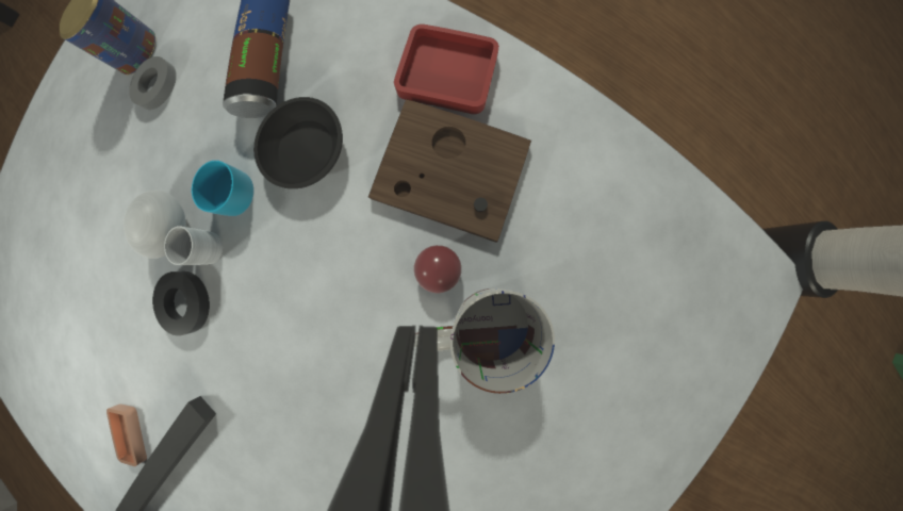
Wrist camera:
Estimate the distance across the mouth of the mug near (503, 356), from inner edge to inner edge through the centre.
Approximately 0.068 m.
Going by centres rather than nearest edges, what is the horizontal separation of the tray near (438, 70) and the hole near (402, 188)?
Approximately 0.123 m.
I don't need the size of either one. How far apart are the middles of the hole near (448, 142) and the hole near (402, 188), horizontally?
Approximately 0.057 m.
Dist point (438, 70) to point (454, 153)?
Approximately 0.085 m.
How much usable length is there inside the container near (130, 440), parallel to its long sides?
Approximately 0.062 m.
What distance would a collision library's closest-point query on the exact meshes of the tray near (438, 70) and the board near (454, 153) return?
Approximately 0.004 m.
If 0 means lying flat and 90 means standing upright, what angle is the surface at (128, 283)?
Approximately 0°.
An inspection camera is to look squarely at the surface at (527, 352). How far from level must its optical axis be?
Approximately 2°.
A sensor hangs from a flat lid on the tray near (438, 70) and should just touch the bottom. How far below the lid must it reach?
Approximately 0.015 m.
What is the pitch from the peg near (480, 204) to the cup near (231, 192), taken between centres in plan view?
Approximately 0.239 m.
